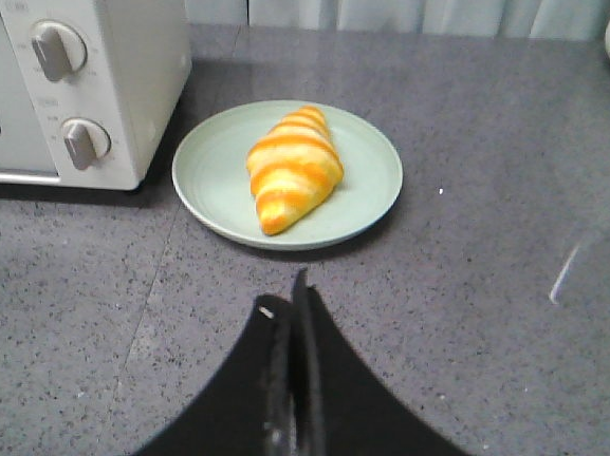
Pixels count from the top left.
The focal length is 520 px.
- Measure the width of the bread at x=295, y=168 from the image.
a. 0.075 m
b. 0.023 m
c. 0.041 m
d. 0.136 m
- a.
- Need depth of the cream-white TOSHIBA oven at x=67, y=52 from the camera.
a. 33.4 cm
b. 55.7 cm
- a.
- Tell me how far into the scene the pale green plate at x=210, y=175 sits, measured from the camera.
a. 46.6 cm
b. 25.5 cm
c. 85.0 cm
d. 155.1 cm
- a.
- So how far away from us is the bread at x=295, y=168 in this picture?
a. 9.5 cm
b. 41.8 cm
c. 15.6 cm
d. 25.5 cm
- b.
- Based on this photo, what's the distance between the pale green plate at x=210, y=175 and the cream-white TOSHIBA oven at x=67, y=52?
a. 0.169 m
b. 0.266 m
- a.
